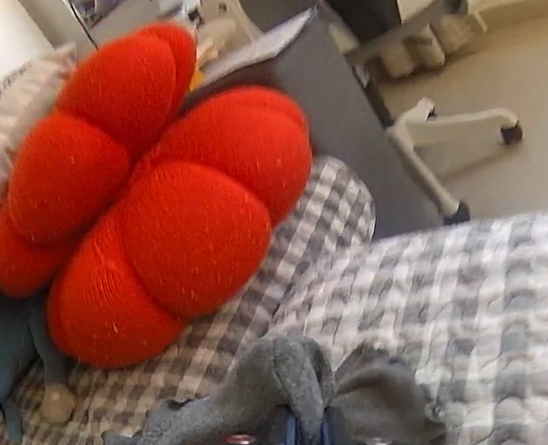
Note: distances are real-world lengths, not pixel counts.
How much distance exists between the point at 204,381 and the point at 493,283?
10.62 inches

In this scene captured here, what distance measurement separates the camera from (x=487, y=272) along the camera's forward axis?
32.4cm

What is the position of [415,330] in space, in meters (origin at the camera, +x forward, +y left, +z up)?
(0.319, -0.092, -0.069)

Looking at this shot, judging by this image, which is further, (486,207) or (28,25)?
(28,25)

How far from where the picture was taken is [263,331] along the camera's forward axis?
1.611 feet

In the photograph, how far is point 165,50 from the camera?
1.705ft

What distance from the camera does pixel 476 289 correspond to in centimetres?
31.6

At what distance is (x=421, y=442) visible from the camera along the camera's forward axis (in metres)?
0.246

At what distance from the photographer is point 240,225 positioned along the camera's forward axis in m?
0.432

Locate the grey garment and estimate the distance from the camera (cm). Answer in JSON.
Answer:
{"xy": [282, 381], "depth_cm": 14.5}

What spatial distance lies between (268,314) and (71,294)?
0.194 metres

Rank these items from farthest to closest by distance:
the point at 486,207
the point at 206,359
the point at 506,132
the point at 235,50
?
the point at 506,132 → the point at 486,207 → the point at 235,50 → the point at 206,359

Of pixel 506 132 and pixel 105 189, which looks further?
pixel 506 132

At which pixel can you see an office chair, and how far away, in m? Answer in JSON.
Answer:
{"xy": [405, 8], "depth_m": 0.833}

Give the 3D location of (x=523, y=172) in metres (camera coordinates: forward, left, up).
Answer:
(1.050, -0.552, 0.125)

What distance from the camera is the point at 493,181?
108.3cm

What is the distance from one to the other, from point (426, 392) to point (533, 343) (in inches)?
2.73

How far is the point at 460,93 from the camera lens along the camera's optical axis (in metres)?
1.505

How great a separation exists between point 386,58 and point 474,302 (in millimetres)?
1680
